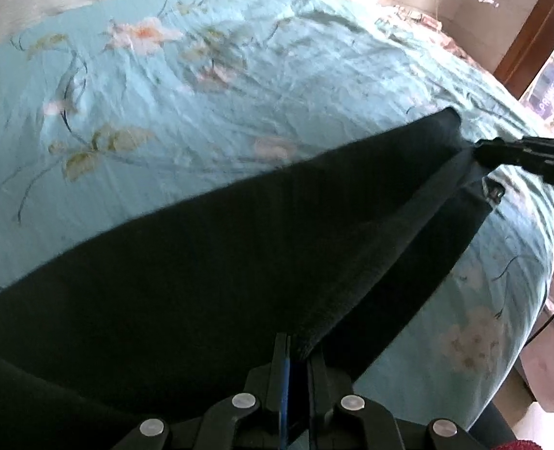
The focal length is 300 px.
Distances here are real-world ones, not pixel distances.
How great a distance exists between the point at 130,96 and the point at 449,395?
15.09 inches

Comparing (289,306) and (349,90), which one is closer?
(289,306)

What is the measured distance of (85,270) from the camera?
0.496 ft

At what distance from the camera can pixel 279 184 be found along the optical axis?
0.206 m

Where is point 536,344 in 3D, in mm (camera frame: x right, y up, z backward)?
(1248, -524, -945)

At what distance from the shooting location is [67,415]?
9.9 centimetres

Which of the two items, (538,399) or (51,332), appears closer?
(51,332)

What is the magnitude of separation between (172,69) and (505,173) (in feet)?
1.387

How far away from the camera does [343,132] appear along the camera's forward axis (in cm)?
27.6

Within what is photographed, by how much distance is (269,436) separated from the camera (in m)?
0.061

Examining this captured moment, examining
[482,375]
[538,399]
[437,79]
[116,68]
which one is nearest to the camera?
[482,375]

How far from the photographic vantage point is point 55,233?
17.6cm

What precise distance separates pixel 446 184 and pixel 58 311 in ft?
0.923

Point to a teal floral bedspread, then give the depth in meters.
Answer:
(168, 101), 0.274 meters

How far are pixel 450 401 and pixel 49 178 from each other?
1.141 feet

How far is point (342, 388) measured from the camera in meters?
0.080

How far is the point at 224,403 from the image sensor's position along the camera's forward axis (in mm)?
71

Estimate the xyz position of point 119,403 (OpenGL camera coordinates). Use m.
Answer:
(-0.081, -0.085, -0.115)
